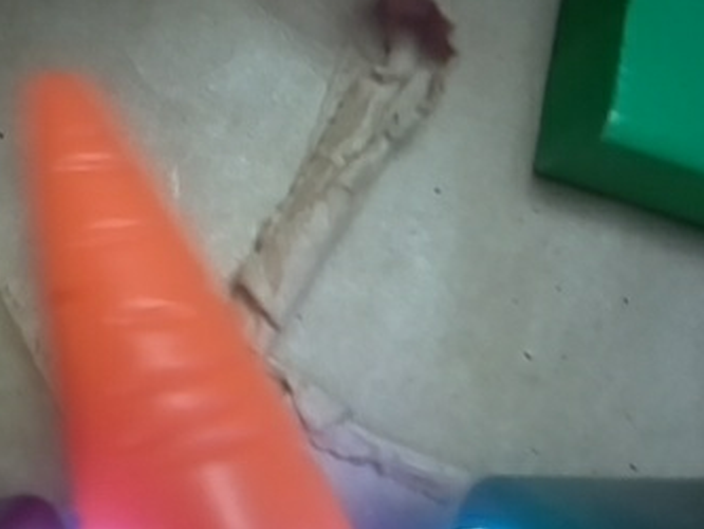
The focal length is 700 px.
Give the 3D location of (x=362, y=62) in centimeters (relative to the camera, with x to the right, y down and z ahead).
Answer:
(0.1, -2.3, 8.2)

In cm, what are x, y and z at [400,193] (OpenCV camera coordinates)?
(0.6, -0.8, 8.4)

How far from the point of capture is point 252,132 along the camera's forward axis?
7.9cm

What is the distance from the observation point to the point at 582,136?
0.082 metres

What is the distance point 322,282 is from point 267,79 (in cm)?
2.4

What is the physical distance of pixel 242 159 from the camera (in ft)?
0.257

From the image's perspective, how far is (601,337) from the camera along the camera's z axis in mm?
88

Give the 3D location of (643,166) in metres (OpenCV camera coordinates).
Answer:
(0.032, -0.011, 0.082)

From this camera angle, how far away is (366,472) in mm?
78

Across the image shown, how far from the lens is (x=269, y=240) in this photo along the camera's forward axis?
0.078m

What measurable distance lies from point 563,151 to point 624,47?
0.49 inches

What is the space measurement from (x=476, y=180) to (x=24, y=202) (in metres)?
0.052

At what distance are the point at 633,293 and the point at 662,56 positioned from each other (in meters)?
0.028

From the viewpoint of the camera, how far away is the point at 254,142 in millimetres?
79

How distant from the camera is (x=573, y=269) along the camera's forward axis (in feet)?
0.291

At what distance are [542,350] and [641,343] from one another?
13mm

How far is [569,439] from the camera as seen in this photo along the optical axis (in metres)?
0.085
